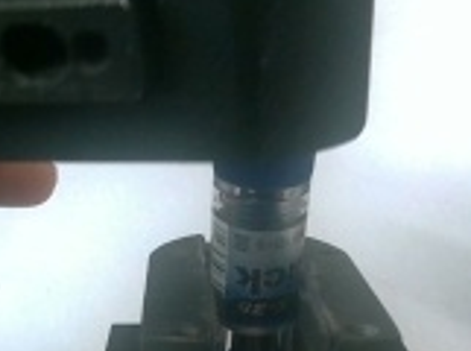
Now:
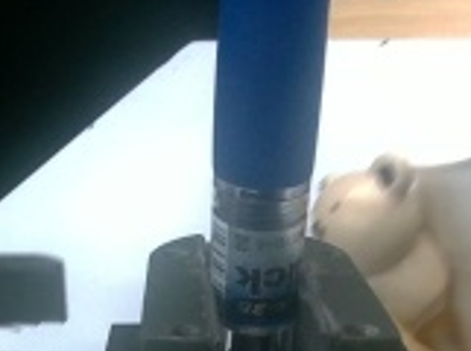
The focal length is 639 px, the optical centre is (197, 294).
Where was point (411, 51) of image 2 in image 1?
out of view
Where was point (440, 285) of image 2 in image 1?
out of view
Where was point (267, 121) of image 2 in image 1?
moved
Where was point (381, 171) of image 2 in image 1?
out of view
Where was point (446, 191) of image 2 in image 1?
out of view
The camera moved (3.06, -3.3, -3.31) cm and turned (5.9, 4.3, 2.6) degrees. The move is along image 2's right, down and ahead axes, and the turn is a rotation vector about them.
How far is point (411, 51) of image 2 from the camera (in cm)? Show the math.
In image 1: out of view, so can't triangulate
Estimated depth ≈ 38.9 cm
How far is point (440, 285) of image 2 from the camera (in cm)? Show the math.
In image 1: out of view, so can't triangulate
Estimated depth ≈ 15.1 cm
